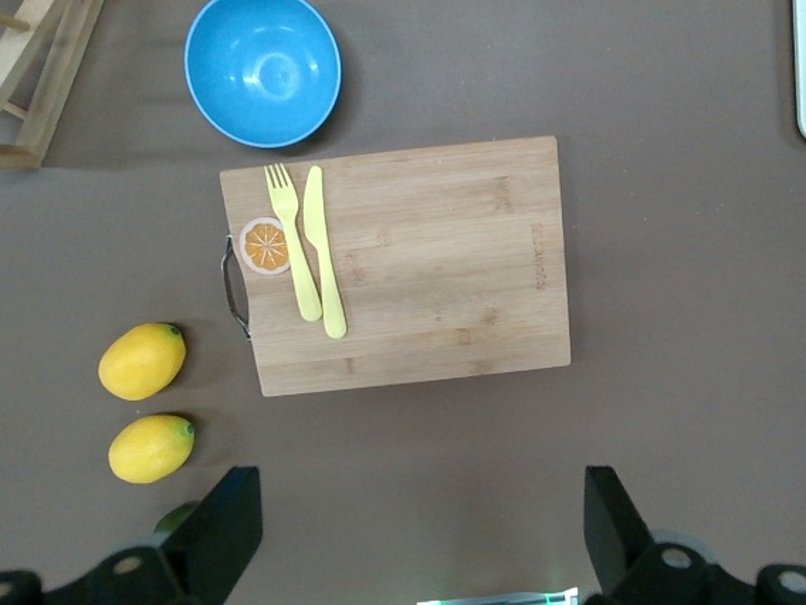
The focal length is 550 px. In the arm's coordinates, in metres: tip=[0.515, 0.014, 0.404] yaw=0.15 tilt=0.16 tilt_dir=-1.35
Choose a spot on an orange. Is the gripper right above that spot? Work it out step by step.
Orange: at (263, 246)
Going straight down, the gripper lands at: (443, 237)
Error right in the image: about -0.178 m
Error up in the image: about -0.005 m
Image right, in the arm's axes = (cos(yaw), sin(yaw)) = (cos(0.15), sin(0.15)) = (0.989, 0.149)
Image up, in the arm's axes = (-sin(yaw), cos(yaw)) = (-0.149, 0.989)
Move = error right * image right + error up * image up = -0.178 * (0.989, 0.149) + (-0.005) * (-0.149, 0.989) = (-0.175, -0.031) m
Goal = tip + move = (0.515, 0.014) + (-0.175, -0.031) = (0.340, -0.017) m
Length of the move = sqrt((-0.175)^2 + (-0.031)^2) = 0.178 m
Lined up (within 0.02 m)? 0.178 >= 0.02, so no
